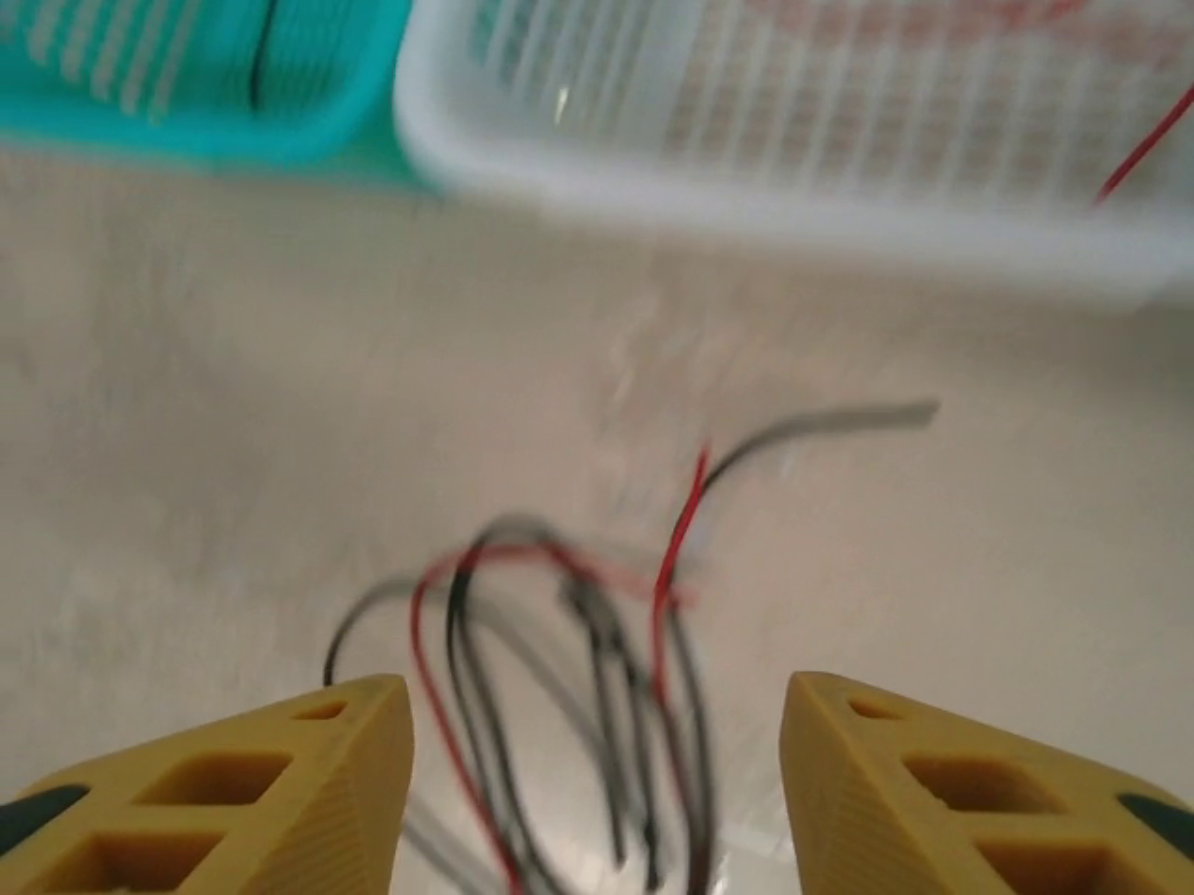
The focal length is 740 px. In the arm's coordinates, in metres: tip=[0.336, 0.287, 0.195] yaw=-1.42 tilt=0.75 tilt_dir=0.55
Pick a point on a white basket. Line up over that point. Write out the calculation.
White basket: pixel (946, 131)
Where the gripper would land: (775, 642)
Offset right in the picture ≈ 0.071 m
Offset up in the picture ≈ 0.175 m
Picture right, in the arm's axes = (cos(yaw), sin(yaw)) = (cos(-1.42), sin(-1.42)) = (0.150, -0.989)
Picture up, in the arm's axes = (-sin(yaw), cos(yaw)) = (0.989, 0.150)
Move = offset right * picture right + offset up * picture up = 0.071 * (0.150, -0.989) + 0.175 * (0.989, 0.150) = (0.184, -0.044) m
New position = tip + move = (0.336, 0.287) + (0.184, -0.044) = (0.520, 0.243) m
Length of the move = sqrt(0.184^2 + (-0.044)^2) = 0.189 m
Already lined up (within 0.02 m)? 0.189 >= 0.02, so no
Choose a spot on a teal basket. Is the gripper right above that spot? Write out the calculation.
Teal basket: pixel (275, 79)
Where the gripper would land: (775, 642)
Offset right in the picture ≈ -0.242 m
Offset up in the picture ≈ 0.285 m
Picture right, in the arm's axes = (cos(yaw), sin(yaw)) = (cos(-1.42), sin(-1.42)) = (0.150, -0.989)
Picture up, in the arm's axes = (-sin(yaw), cos(yaw)) = (0.989, 0.150)
Move = offset right * picture right + offset up * picture up = -0.242 * (0.150, -0.989) + 0.285 * (0.989, 0.150) = (0.246, 0.282) m
New position = tip + move = (0.336, 0.287) + (0.246, 0.282) = (0.582, 0.569) m
Length of the move = sqrt(0.246^2 + 0.282^2) = 0.374 m
Lined up (within 0.02 m)? 0.374 >= 0.02, so no
